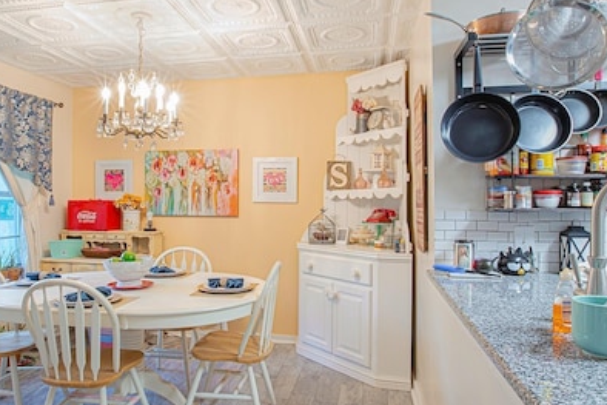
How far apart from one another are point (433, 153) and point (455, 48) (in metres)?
0.52

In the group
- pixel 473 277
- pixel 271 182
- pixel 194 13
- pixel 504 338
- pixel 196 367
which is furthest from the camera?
pixel 271 182

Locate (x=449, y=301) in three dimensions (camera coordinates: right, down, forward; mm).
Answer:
(491, 335, 1637)

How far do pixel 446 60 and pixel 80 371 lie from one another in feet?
7.59

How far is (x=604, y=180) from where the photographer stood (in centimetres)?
216

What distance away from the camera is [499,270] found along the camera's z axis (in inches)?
86.4

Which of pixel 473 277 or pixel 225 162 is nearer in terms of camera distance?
pixel 473 277

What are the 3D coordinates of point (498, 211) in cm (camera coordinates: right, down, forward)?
(93, 4, 232)

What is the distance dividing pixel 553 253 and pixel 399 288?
3.63ft

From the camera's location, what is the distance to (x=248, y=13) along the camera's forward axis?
112 inches

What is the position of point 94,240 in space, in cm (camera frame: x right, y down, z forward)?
(-188, 35, 414)

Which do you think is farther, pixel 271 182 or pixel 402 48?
pixel 271 182

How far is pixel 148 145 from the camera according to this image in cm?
442

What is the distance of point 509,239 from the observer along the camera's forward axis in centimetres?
232

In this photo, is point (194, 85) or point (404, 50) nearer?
point (404, 50)

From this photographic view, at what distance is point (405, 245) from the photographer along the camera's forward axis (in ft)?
10.7

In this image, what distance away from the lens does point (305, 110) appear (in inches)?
164

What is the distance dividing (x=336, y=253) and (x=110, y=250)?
2041 millimetres

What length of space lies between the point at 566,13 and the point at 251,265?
134 inches

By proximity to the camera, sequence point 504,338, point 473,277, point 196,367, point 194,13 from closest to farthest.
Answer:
point 504,338
point 473,277
point 194,13
point 196,367

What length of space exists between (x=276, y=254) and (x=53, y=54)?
7.92 feet

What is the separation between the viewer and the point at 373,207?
3849mm

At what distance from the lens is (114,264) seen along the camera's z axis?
2.68 m
